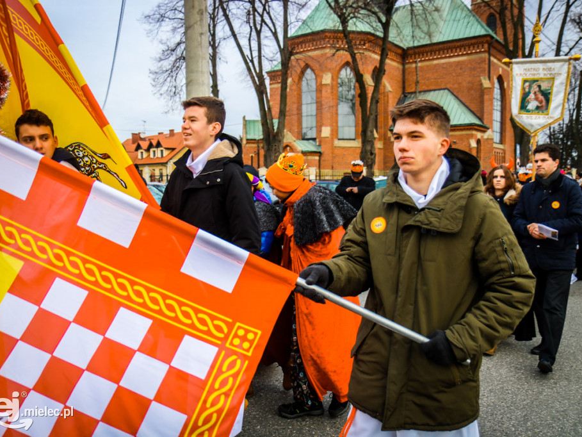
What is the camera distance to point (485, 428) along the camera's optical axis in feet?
12.0

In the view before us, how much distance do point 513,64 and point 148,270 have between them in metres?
10.5

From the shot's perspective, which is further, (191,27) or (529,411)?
(191,27)

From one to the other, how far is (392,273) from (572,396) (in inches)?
124

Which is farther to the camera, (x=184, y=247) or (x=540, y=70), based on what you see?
(x=540, y=70)

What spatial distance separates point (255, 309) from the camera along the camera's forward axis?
2.29 m

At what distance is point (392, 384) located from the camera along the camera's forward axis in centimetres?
203

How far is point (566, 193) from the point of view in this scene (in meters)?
5.07

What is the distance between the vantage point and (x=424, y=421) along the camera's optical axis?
1.99 metres

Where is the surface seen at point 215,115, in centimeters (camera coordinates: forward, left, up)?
(329, 52, 70)

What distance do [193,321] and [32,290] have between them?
70 cm

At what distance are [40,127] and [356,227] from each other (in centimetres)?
213

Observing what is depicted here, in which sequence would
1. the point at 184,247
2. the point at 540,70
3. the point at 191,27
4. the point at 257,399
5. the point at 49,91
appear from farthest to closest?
1. the point at 540,70
2. the point at 191,27
3. the point at 257,399
4. the point at 49,91
5. the point at 184,247

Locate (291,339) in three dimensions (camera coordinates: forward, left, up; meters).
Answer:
(4.25, 0.00, -1.06)

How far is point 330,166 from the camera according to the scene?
112ft

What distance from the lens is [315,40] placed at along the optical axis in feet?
109

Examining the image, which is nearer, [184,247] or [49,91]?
[184,247]

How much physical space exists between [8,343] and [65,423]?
41 cm

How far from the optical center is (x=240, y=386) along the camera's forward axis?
7.35 feet

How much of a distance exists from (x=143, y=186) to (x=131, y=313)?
1685mm

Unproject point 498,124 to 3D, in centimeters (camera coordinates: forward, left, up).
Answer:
(3987, -1719, 777)

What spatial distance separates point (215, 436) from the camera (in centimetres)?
216

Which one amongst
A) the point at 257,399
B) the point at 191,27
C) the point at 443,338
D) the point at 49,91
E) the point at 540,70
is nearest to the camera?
the point at 443,338
